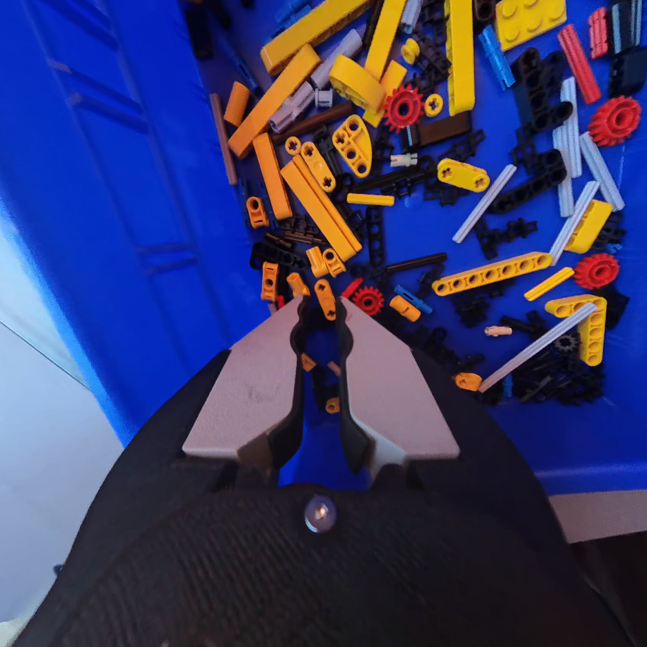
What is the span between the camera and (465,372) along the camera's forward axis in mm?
164

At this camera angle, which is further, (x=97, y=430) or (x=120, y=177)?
(x=97, y=430)

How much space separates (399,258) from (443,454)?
108mm

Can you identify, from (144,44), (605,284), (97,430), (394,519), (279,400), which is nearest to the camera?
(394,519)

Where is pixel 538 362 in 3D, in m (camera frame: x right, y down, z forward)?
(0.121, 0.022, 0.154)

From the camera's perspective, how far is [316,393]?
183 mm

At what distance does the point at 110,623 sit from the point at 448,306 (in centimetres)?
16.3

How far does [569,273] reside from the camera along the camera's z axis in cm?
13.7

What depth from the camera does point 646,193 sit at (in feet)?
0.38

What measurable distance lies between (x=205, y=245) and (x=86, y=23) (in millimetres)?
67

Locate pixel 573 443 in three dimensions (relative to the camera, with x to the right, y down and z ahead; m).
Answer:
(0.128, 0.062, 0.140)

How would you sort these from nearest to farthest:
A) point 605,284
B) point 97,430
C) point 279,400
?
point 279,400 < point 605,284 < point 97,430

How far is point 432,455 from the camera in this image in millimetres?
63

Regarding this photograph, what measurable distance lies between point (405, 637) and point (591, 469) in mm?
148

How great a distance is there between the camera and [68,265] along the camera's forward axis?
2.62 inches

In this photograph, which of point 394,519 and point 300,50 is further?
point 300,50

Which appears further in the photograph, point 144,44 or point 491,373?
point 491,373

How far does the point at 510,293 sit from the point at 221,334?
0.15 metres

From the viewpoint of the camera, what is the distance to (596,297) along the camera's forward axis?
0.452 ft

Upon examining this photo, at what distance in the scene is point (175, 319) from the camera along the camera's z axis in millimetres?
96

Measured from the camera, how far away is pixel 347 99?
126 millimetres

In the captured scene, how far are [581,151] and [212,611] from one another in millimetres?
198

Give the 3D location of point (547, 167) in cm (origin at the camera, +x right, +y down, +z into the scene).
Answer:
(10.0, -7.0, 12.2)
